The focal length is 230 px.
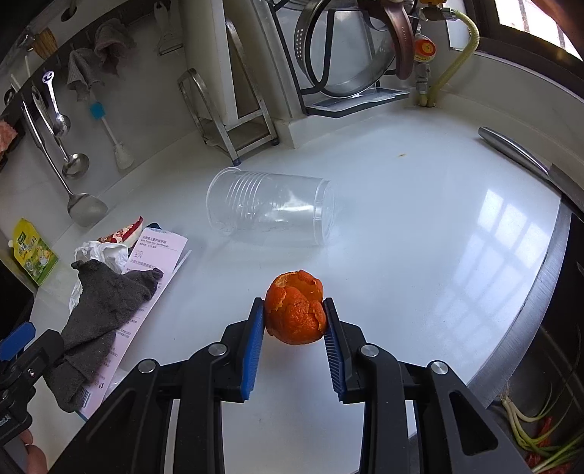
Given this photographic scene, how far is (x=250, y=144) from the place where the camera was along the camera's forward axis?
0.33 m

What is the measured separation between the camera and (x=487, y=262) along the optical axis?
0.13m

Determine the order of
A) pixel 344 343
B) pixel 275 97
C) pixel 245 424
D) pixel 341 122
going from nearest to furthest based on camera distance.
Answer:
pixel 344 343, pixel 245 424, pixel 275 97, pixel 341 122

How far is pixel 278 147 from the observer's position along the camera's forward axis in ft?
1.13

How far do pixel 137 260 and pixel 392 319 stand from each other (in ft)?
0.71

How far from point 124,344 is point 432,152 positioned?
0.37 meters

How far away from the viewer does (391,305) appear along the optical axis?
0.14 meters

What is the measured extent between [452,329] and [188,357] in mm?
185

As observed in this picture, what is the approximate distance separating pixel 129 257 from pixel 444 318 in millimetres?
263

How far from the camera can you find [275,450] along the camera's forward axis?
0.09 meters

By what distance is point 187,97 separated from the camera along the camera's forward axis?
39.6cm

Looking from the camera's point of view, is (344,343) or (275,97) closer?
(344,343)

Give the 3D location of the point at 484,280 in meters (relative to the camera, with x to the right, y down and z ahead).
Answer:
(0.140, 0.028, 0.125)

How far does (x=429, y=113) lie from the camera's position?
0.34 m

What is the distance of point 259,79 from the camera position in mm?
279

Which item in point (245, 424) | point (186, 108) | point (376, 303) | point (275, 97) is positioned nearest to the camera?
point (245, 424)

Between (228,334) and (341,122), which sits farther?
(341,122)

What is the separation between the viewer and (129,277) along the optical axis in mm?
150

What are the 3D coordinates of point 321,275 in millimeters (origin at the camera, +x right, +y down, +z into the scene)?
(21, 28, 168)

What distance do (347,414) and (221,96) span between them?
33.4 centimetres

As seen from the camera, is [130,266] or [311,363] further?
[130,266]

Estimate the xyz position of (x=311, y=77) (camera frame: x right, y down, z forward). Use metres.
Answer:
(0.024, -0.194, 0.233)

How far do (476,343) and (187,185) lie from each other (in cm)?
40.7
